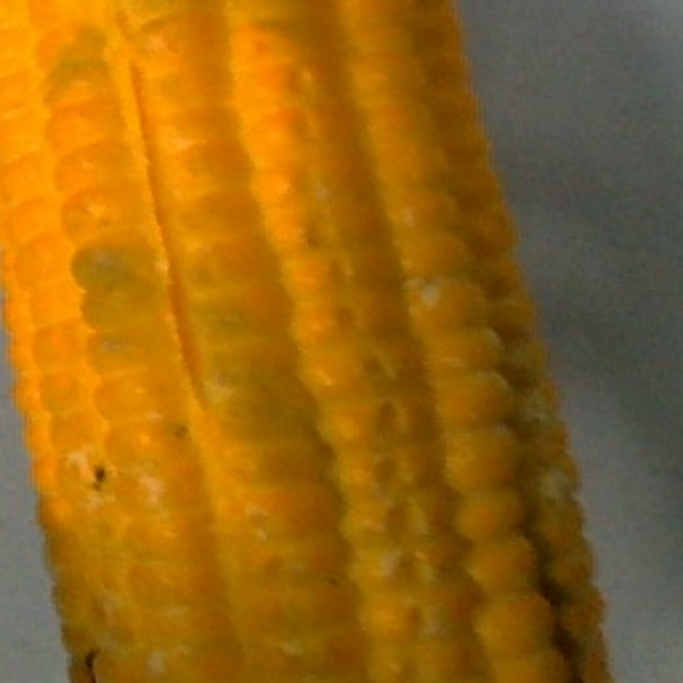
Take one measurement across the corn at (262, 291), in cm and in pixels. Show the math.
True size ≈ 4.6 cm
Edges: (10, 340), (514, 244)
Size in the image = √((514 - 10)² + (340 - 244)²) = 513 px
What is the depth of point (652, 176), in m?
0.136
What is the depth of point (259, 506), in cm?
8.2
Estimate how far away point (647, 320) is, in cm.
13.2
